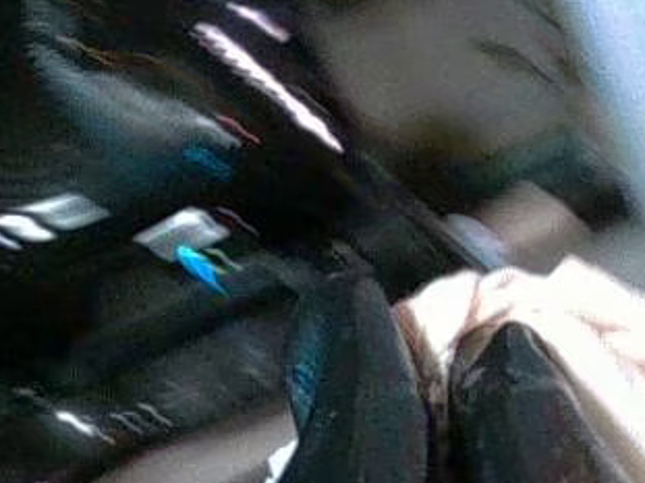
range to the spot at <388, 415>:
70 millimeters
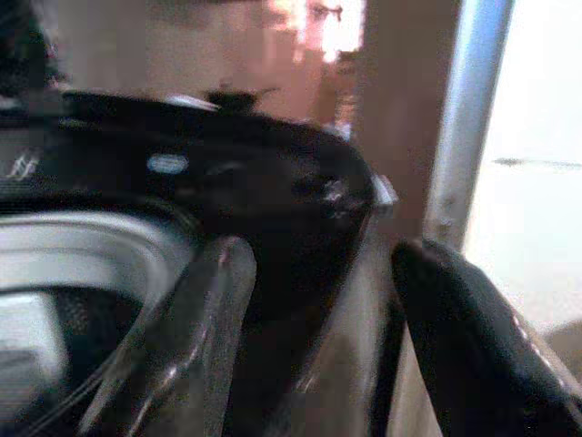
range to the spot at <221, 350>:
71 millimeters
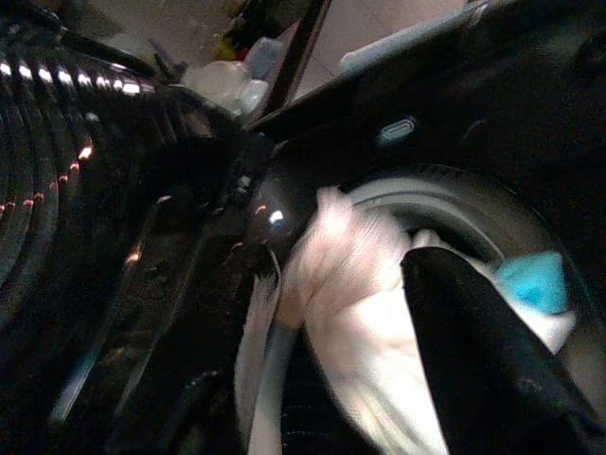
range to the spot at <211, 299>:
74 millimeters
